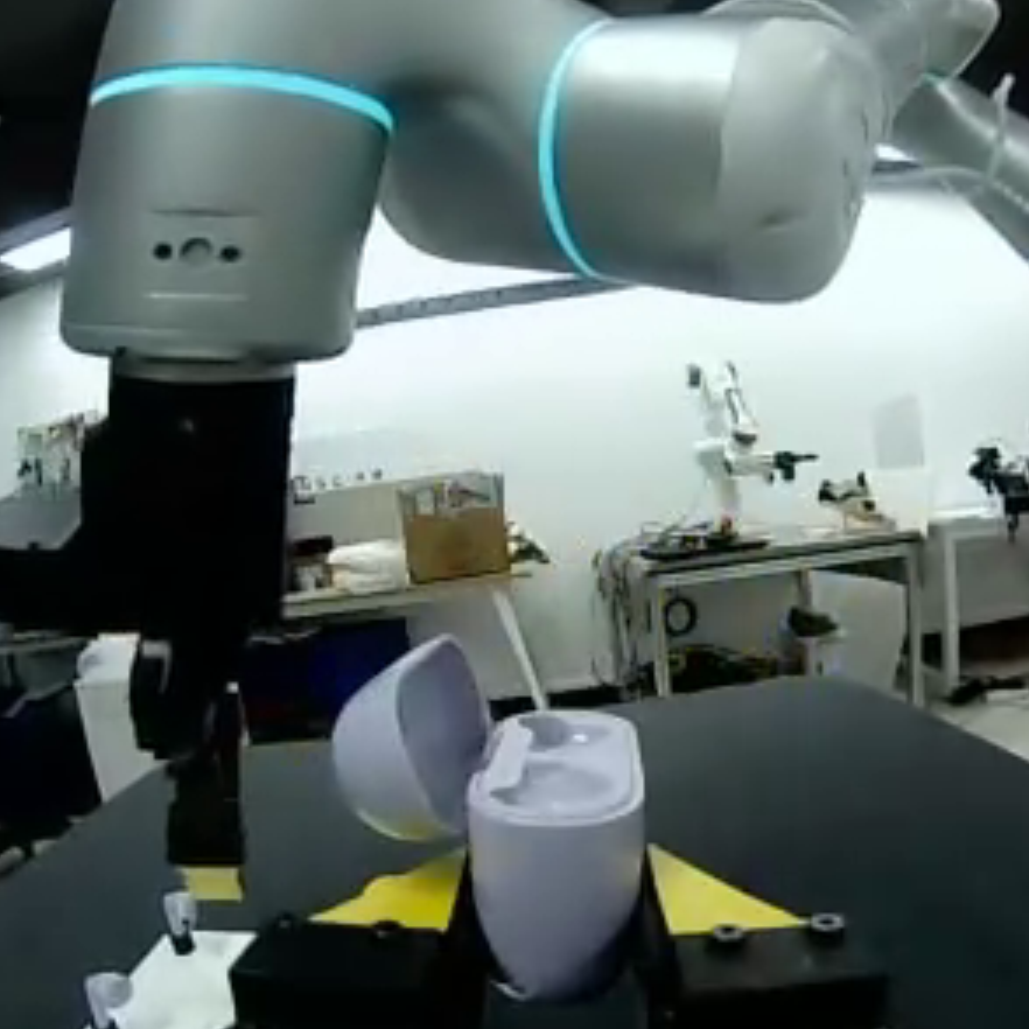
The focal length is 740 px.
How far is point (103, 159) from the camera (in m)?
0.144
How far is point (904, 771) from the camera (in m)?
0.441
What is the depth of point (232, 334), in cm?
16.9
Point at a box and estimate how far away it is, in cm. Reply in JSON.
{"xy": [453, 516], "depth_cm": 245.6}
